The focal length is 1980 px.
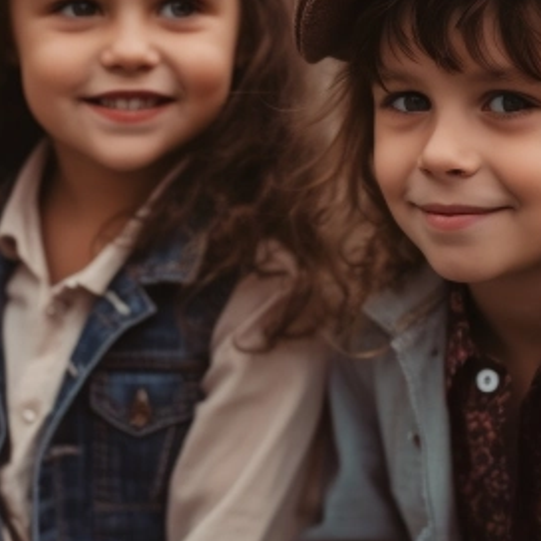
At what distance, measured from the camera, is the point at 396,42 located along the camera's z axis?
2.10 m

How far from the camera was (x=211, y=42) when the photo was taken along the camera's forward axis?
249 centimetres

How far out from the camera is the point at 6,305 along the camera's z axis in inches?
101

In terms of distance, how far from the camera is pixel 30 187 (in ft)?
8.61

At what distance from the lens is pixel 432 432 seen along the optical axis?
222 cm

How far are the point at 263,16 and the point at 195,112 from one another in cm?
19

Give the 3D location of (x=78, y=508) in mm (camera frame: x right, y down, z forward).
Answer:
(-239, 295, 2453)

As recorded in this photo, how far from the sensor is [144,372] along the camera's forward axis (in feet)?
8.04

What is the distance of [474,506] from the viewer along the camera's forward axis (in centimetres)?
222

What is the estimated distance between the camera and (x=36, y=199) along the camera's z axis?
2.64 meters

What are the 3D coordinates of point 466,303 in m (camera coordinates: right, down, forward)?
(0.22, 0.04, 2.26)

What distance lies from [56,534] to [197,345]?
29 centimetres

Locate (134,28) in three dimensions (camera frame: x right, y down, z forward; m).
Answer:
(-0.17, -0.30, 2.45)

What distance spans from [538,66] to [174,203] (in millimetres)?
644

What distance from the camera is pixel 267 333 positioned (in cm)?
241

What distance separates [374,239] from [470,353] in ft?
0.67

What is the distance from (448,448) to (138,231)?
52cm

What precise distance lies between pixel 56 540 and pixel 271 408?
314mm
